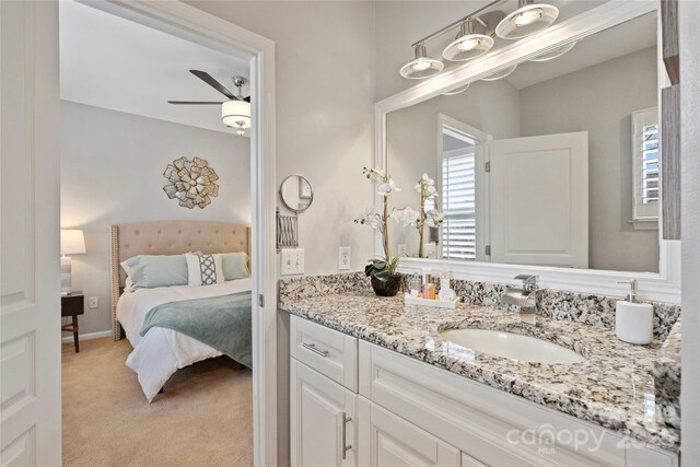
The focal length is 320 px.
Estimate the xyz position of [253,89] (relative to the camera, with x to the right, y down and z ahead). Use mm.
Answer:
(-421, -628, 1412)

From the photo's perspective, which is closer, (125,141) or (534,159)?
(534,159)

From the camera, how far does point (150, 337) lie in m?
2.46

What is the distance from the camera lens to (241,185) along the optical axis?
4.82m

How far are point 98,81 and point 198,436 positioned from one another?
320cm

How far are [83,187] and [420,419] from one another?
4325 mm

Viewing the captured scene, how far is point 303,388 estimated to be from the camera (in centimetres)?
133

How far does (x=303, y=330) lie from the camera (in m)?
1.33

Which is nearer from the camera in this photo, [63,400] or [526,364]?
[526,364]

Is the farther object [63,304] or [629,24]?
[63,304]

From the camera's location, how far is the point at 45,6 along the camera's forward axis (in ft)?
2.98

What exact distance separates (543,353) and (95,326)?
452 cm

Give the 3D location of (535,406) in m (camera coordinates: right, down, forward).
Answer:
(0.38, 0.35, 0.66)

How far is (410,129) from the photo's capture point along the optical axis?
172cm

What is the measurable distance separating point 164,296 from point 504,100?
3181 millimetres

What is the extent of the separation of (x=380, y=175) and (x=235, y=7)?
37.1 inches

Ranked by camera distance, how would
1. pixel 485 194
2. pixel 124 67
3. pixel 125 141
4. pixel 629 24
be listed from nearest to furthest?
pixel 629 24 < pixel 485 194 < pixel 124 67 < pixel 125 141

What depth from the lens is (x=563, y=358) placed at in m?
0.93

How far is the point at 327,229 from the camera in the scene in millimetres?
1640

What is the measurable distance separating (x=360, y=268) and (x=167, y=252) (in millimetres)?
3317

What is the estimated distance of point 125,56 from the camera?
254cm

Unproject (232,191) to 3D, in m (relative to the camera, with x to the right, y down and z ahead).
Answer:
(-1.72, -0.61, 4.74)

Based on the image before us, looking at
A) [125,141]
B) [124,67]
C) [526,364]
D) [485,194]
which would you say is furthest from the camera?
[125,141]
